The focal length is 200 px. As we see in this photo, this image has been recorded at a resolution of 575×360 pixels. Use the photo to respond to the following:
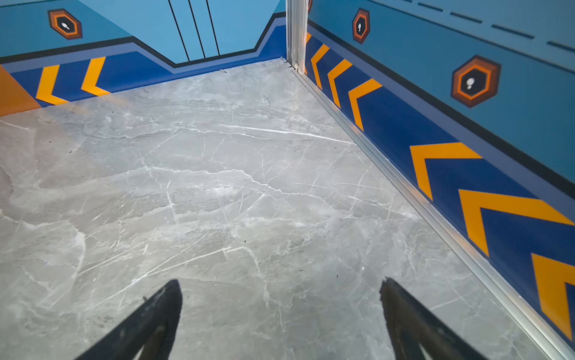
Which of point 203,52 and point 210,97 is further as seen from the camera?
point 203,52

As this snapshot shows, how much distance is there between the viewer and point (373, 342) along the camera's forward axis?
0.17 m

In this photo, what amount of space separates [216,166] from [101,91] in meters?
0.39

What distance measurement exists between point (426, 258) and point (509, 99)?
16.0 centimetres

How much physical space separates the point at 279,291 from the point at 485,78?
0.28 m

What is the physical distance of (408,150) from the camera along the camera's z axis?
310mm

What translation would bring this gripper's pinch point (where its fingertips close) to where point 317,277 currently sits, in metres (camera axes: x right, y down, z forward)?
(0.036, 0.044, 0.102)

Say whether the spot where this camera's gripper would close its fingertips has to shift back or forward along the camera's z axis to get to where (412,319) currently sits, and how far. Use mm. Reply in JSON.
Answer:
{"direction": "back", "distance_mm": 22}

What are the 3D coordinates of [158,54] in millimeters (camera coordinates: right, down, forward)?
(-272, -247, 449)

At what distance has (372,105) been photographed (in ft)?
1.17

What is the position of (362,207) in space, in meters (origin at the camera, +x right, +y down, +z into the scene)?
(0.097, 0.038, 0.242)

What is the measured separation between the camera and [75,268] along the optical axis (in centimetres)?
21.0

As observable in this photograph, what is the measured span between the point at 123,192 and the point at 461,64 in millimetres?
426

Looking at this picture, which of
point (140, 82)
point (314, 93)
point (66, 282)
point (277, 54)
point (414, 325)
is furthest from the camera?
point (277, 54)

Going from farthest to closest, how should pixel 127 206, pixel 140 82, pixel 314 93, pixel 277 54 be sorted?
pixel 277 54
pixel 140 82
pixel 314 93
pixel 127 206

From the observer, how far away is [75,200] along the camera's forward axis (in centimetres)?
26.1

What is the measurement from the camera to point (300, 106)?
0.38 meters

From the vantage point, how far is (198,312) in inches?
7.17

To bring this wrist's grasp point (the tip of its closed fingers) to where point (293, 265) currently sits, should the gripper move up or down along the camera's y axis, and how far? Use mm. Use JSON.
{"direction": "down", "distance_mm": 36}

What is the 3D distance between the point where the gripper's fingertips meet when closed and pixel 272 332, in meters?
0.11

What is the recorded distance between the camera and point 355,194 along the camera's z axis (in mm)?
253

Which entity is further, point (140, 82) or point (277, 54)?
point (277, 54)

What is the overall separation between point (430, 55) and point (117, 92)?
0.60 meters

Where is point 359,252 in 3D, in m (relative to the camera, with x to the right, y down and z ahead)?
(0.082, 0.077, 0.210)

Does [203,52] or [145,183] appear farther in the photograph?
[203,52]

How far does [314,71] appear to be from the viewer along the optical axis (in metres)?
0.51

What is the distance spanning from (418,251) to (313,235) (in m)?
0.11
